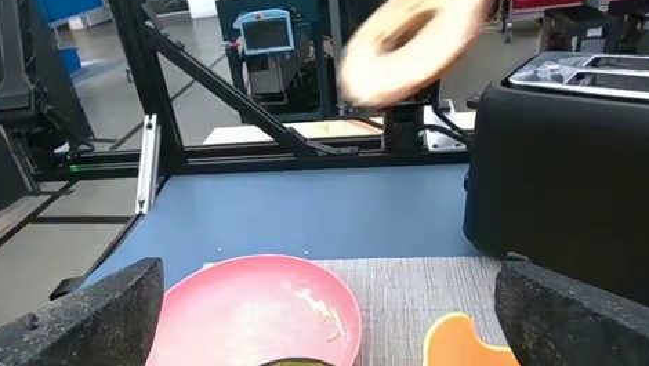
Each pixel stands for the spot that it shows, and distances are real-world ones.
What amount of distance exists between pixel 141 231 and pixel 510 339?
539mm

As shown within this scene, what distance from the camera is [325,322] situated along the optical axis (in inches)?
15.38

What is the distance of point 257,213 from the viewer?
0.57 metres

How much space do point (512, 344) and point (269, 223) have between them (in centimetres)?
46.0

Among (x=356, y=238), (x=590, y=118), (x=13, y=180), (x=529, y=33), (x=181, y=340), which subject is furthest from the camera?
(x=529, y=33)

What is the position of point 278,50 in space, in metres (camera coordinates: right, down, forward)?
(-0.274, -0.765, 2.600)

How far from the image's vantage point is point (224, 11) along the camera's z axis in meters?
2.56

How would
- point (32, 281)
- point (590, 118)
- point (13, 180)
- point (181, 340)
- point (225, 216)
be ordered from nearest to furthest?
1. point (590, 118)
2. point (181, 340)
3. point (225, 216)
4. point (32, 281)
5. point (13, 180)

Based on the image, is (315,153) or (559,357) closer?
(559,357)

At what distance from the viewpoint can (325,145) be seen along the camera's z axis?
2.158 ft

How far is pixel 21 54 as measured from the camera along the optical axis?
0.65 meters

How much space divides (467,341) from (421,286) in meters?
0.13

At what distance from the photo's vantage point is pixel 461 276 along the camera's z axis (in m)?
0.43

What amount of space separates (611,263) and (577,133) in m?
0.11

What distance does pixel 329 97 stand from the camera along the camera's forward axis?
287.7 cm

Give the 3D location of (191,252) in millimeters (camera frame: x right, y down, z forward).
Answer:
(-157, 81, 512)

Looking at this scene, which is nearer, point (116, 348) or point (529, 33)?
point (116, 348)

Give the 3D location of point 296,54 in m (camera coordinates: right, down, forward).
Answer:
(-0.179, -0.775, 2.728)

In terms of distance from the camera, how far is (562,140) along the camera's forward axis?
344 mm

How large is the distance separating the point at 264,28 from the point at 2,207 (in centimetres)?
181.1

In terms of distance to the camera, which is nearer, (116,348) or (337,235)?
(116,348)

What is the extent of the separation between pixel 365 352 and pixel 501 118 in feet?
0.72

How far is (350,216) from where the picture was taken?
53.9 centimetres
